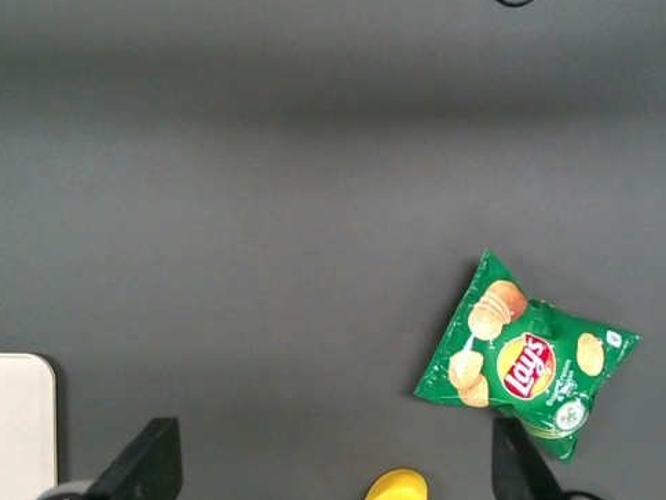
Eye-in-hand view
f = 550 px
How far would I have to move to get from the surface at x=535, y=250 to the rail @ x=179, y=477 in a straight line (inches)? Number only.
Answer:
Not in frame.
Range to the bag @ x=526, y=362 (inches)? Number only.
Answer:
22.8
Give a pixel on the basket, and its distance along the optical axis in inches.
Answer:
Not in frame.
